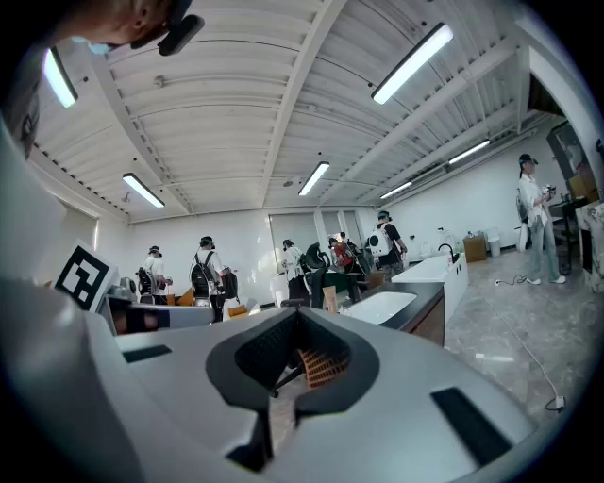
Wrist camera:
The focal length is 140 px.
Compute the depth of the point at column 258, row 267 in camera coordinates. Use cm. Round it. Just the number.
356
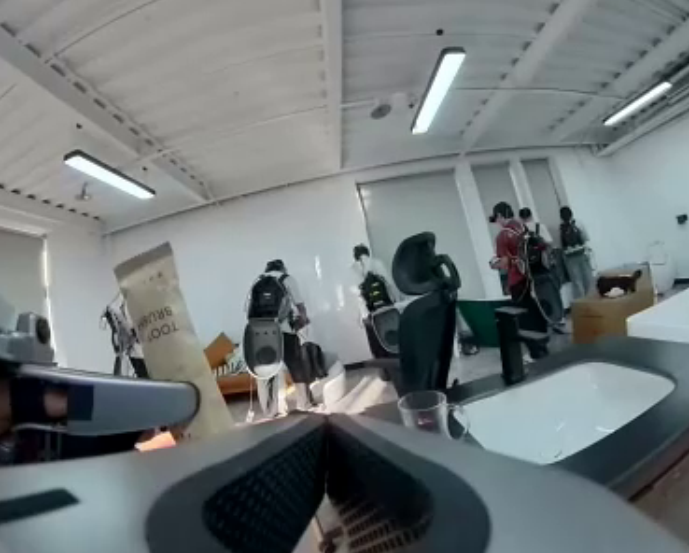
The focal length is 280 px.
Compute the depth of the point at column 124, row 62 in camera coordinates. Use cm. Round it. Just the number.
134
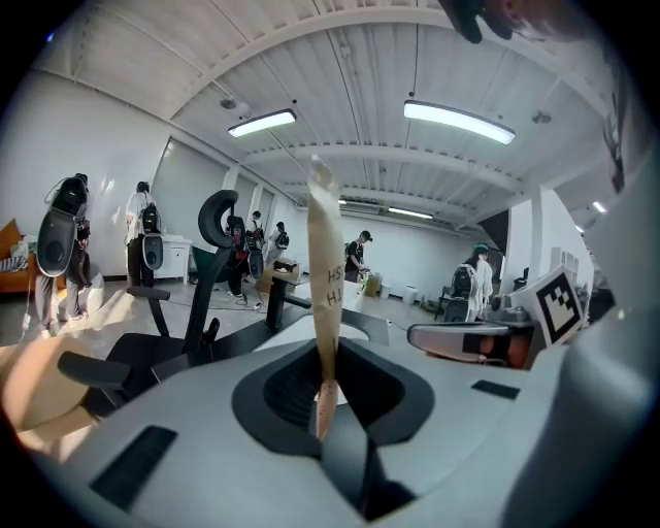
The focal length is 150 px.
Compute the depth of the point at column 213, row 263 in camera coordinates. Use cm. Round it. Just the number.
30
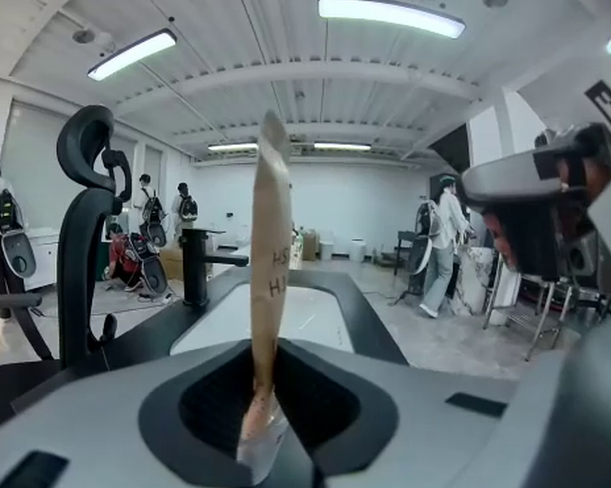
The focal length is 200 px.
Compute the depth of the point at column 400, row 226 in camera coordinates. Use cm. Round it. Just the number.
494
